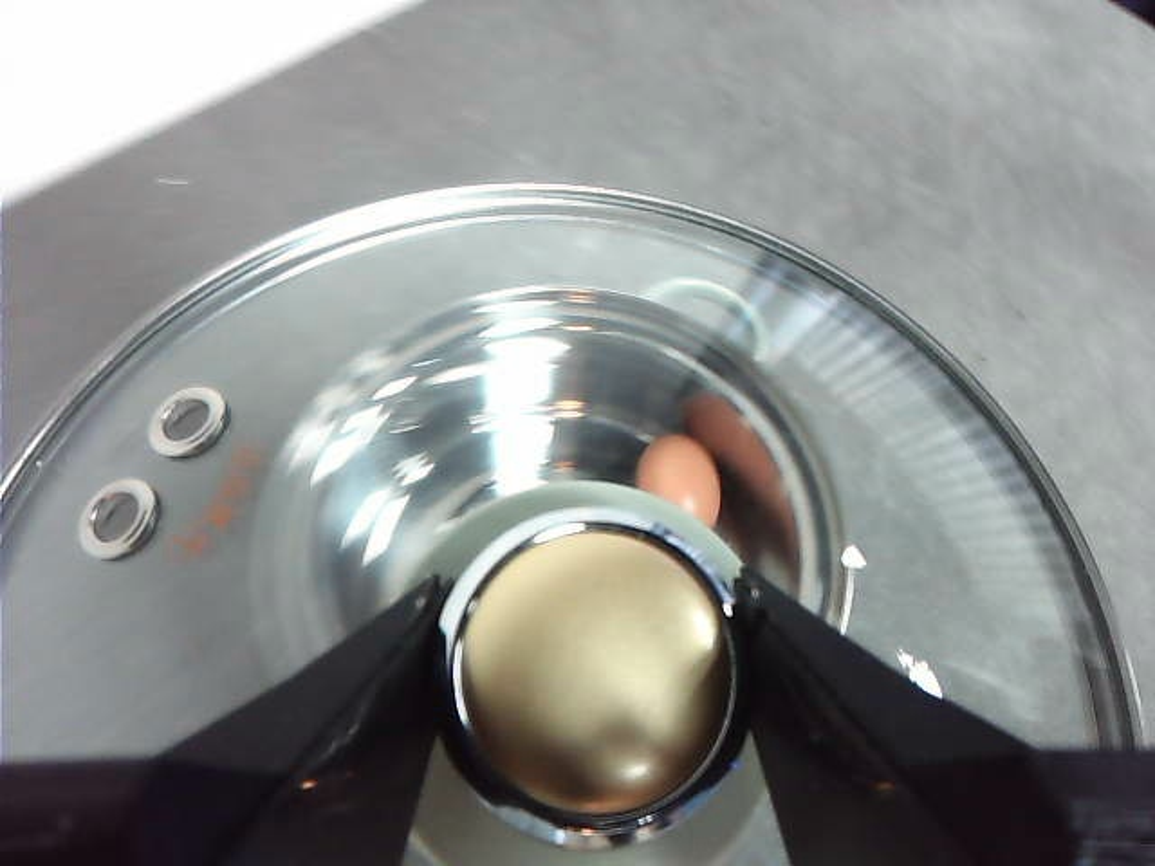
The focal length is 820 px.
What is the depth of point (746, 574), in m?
0.13
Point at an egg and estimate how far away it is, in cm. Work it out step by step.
Position in the image: (675, 468)
Opposite edges: (643, 451), (719, 493)
Span in the image = √((719 - 643)² + (493 - 451)²) = 87 px
Actual span ≈ 4.4 cm
Distance = focal length × actual span / span in the image = 820 × 4.4 / 87 = 41.5 cm
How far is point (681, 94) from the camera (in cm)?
65.5
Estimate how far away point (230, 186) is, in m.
0.58
